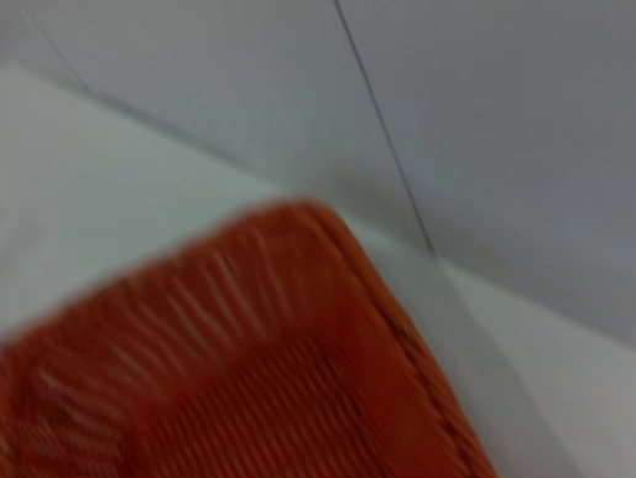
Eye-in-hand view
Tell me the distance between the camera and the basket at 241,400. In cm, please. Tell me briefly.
I'd estimate 42.9cm.
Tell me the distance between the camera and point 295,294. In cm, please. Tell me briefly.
I'd estimate 42.2cm.
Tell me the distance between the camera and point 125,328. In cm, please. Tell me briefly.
I'd estimate 39.8cm.
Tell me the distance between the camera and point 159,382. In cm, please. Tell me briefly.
I'd estimate 43.0cm.
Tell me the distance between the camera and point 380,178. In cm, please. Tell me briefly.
I'd estimate 41.7cm.
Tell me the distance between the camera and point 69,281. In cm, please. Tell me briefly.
I'd estimate 55.4cm.
